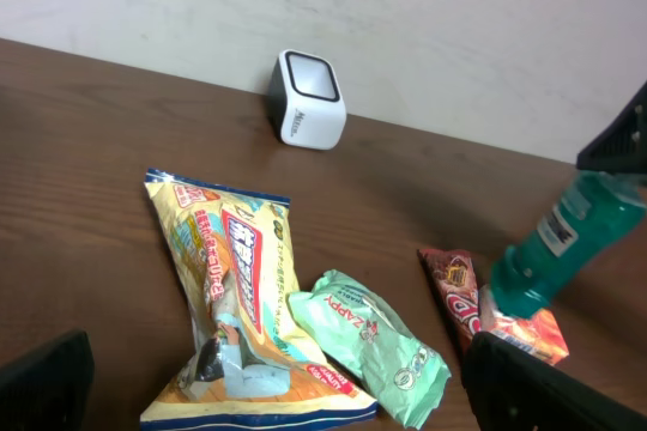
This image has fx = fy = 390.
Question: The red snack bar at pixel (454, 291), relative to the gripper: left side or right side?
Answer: right

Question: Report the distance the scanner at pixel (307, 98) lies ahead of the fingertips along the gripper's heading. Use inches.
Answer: 17.3 in

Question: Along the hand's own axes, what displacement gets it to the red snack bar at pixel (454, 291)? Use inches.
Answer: right: 6.5 in, down: 5.8 in, forward: 8.7 in

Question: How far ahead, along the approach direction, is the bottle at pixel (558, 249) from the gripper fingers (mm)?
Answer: 190 mm

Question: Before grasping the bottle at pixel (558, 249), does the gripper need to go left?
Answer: no

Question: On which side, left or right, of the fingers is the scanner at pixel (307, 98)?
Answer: right

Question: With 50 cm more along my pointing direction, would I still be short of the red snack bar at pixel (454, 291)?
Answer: no

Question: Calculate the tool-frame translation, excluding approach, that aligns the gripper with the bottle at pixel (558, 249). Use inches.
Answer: right: 8.7 in, down: 3.3 in

